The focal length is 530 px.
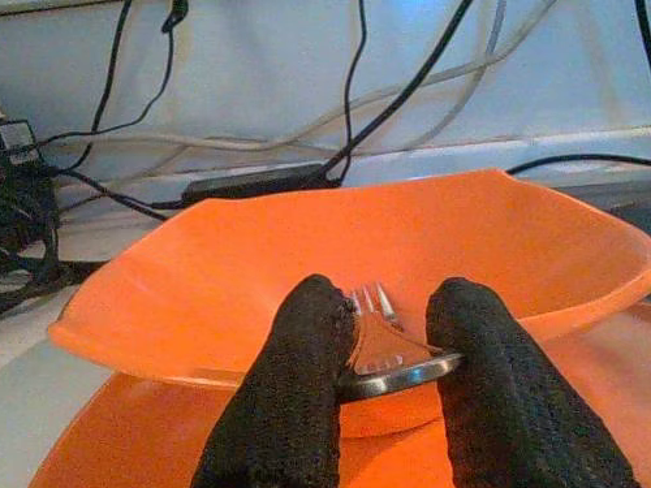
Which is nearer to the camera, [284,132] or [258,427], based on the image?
[258,427]

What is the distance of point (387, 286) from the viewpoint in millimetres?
260

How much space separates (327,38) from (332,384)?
467 millimetres

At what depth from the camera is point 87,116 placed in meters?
0.539

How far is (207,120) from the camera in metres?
0.530

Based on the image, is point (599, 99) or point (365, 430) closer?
point (365, 430)

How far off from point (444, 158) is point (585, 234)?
0.334 metres

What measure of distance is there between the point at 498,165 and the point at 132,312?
1.343 ft

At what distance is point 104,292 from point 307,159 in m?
0.350

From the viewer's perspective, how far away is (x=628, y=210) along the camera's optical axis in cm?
41.3

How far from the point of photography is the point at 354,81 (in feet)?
1.643

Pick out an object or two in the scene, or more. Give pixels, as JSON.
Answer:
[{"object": "fork", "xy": [380, 344]}]

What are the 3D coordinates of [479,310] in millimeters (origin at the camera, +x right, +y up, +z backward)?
(25, -11, -86)

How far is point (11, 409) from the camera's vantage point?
244 mm

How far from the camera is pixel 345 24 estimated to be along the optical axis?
1.591 feet

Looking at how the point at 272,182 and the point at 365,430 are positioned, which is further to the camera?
the point at 272,182

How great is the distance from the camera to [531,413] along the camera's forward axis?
63 mm

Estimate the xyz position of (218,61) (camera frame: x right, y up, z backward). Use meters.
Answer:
(-0.101, 0.171, -0.509)
